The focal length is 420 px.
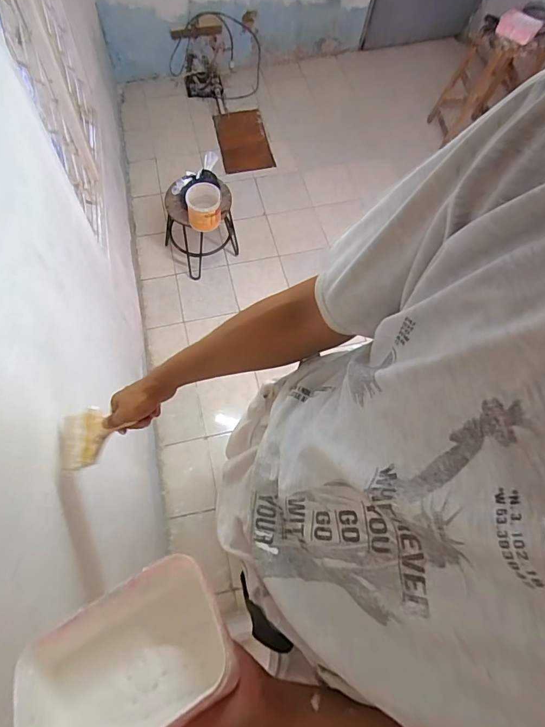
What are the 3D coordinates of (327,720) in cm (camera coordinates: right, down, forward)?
(4.0, 29.7, 43.4)

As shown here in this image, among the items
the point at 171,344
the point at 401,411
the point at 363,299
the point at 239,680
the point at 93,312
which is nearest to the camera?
the point at 401,411

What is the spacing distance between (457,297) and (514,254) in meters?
0.036

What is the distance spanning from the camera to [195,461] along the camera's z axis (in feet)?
6.601

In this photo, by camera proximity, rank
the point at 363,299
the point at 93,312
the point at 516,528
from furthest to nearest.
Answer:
the point at 93,312 → the point at 363,299 → the point at 516,528

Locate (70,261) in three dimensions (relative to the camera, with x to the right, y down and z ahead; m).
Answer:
(-0.528, -0.270, 1.010)

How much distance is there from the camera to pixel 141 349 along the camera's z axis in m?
1.814

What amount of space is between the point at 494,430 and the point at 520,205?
111 millimetres

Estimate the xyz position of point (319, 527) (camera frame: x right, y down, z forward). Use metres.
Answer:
(0.032, 0.123, 0.372)

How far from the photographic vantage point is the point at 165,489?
6.379 ft

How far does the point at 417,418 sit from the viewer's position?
0.283 m

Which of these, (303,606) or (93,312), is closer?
(303,606)

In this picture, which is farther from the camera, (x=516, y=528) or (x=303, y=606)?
(x=303, y=606)

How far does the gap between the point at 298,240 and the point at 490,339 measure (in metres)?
2.343

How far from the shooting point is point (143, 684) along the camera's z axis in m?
0.452

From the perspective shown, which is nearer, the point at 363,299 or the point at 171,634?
the point at 363,299

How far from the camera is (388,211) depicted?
1.102 ft

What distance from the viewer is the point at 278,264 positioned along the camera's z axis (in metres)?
2.411

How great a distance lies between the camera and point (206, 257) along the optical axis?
2.338m

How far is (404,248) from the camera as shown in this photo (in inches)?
12.32

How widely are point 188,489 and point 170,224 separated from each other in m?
1.308

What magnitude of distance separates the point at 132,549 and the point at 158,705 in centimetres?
89.4

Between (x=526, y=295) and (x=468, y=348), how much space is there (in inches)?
1.47
